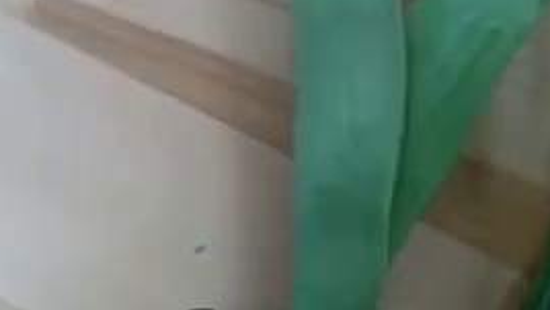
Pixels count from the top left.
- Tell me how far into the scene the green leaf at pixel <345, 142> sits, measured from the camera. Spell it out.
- four inches
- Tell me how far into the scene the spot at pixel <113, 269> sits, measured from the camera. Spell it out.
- four inches
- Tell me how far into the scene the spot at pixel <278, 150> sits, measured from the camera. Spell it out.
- four inches
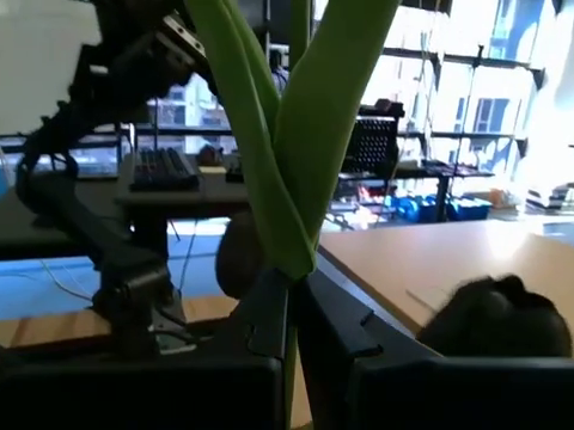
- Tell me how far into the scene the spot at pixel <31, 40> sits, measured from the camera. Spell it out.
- eighty-three inches
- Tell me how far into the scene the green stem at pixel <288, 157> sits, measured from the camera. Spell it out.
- four inches
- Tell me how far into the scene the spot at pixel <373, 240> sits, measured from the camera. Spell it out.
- forty-six inches
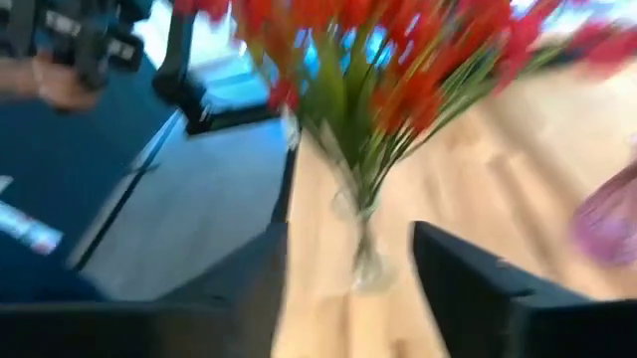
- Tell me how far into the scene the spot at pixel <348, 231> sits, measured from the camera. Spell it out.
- eighteen inches
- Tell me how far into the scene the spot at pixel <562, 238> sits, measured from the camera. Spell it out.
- fifteen inches
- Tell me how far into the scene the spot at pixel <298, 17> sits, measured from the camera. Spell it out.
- six inches
